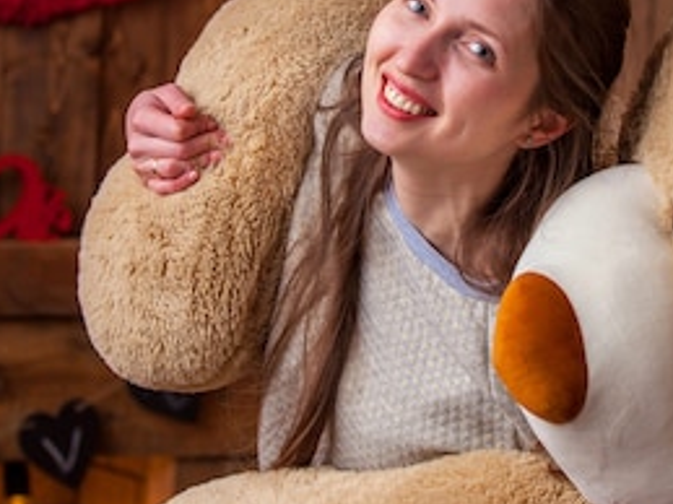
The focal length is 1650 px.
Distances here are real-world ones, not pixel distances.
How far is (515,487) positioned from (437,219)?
0.21 meters

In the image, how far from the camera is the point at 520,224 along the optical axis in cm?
115

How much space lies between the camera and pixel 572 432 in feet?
3.12

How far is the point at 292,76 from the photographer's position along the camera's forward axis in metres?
1.22

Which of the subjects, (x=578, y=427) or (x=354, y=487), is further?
(x=354, y=487)

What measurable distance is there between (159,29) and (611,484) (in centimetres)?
192

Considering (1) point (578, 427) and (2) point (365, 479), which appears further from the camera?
(2) point (365, 479)

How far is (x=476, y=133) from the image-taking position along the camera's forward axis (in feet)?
3.60

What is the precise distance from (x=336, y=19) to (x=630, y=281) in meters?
0.40

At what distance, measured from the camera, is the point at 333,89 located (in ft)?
4.01

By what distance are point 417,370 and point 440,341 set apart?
1.1 inches

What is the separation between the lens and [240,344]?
123 centimetres

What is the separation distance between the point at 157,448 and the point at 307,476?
1433mm

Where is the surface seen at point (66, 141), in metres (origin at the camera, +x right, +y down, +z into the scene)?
(-0.45, -0.18, 2.72)

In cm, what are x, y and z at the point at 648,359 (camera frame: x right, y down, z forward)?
(17, 6, 93)

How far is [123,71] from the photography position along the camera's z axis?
2.74 metres

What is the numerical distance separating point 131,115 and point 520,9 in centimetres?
33

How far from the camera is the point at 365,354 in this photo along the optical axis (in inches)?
47.5

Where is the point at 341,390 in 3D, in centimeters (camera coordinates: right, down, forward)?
(0, 10, 121)

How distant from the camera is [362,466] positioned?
1198 mm
